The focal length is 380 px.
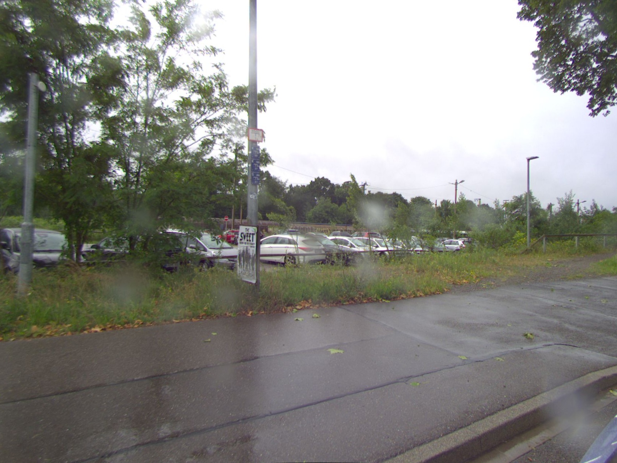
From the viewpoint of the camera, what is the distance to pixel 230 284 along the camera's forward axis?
5.96 meters

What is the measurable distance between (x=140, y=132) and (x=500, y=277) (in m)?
9.34

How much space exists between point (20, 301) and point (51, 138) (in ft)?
12.9

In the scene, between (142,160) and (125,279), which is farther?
(142,160)

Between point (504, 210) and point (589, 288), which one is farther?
point (504, 210)

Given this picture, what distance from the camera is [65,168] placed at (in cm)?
822

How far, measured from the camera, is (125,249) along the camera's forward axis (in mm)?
8194

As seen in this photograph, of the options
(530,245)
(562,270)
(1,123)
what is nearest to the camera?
(1,123)

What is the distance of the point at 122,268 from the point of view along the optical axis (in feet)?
26.6

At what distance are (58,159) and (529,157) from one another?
19003 mm

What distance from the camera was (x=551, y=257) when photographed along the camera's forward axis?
15503 millimetres

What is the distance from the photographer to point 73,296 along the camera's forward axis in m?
5.75

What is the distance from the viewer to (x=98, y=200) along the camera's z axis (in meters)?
7.51

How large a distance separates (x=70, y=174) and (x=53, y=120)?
4.86 ft

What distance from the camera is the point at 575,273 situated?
10562 mm

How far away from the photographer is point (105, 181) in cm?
797

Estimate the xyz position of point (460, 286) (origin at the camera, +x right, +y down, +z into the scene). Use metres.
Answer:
(3.36, 1.16, 8.37)

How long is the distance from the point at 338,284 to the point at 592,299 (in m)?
5.12

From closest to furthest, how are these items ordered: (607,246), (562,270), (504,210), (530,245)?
(562,270) → (530,245) → (607,246) → (504,210)

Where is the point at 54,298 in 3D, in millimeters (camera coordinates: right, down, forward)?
(-3675, 939, 5691)

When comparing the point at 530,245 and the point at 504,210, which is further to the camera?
the point at 504,210

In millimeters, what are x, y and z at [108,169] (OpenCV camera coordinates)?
(-4549, -1363, 8860)

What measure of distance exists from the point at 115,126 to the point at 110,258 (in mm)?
3341
